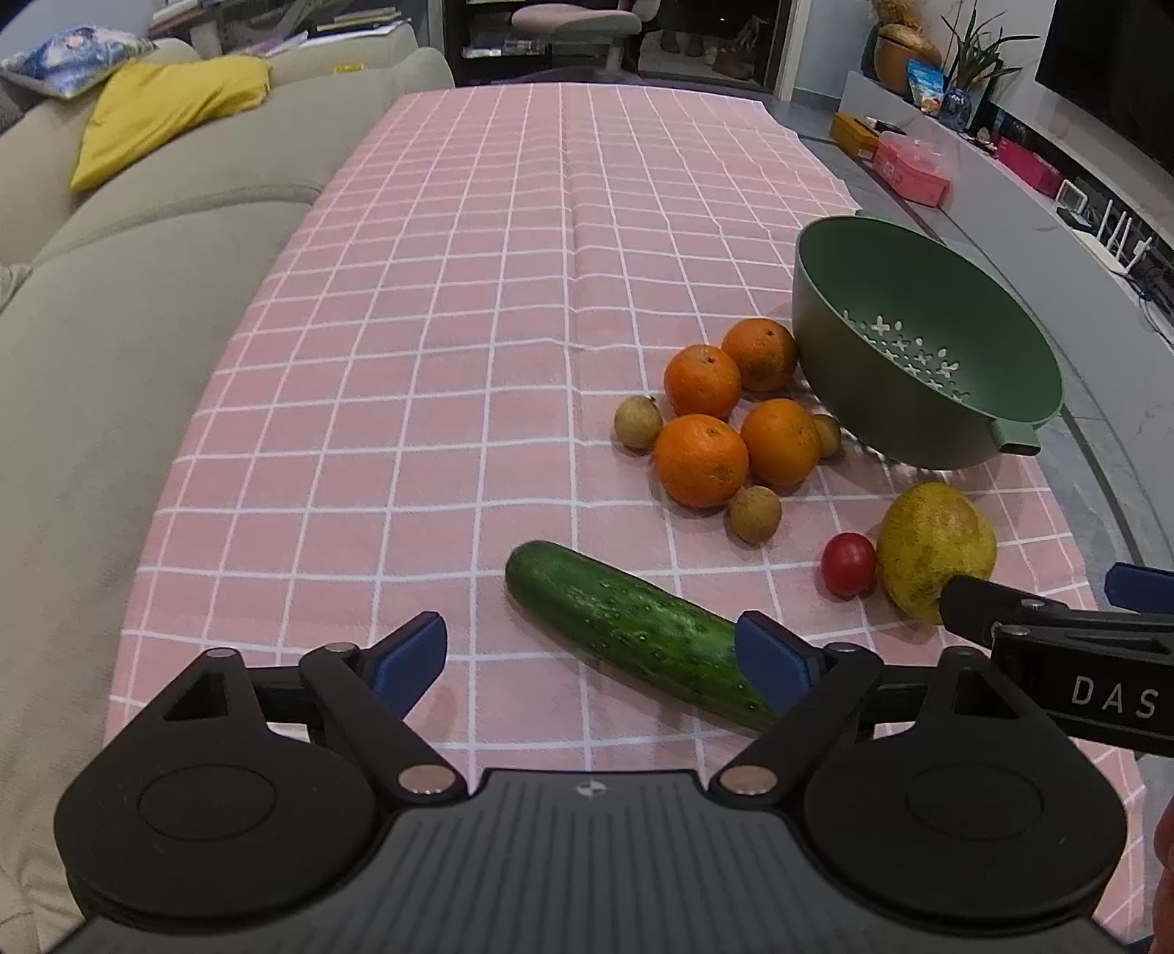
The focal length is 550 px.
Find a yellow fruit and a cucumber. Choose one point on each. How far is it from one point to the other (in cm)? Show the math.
Yellow fruit: at (935, 534), depth ≈ 20.4 cm
Cucumber: at (625, 621), depth ≈ 20.2 cm
Gap in the image plane ≈ 14.0 cm
Depth gap = 20.4 - 20.2 = 0.2 cm
Straight-line distance = √(gap in the image plane² + depth gap²) = √(14.0² + 0.2²) = 14.0 cm
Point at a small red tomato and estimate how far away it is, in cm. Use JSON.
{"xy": [850, 555], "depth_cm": 23.8}
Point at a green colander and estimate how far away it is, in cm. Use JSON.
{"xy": [919, 352], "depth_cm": 36.0}
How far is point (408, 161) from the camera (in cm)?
51.5
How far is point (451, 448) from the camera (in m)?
0.285
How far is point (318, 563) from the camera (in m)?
0.243
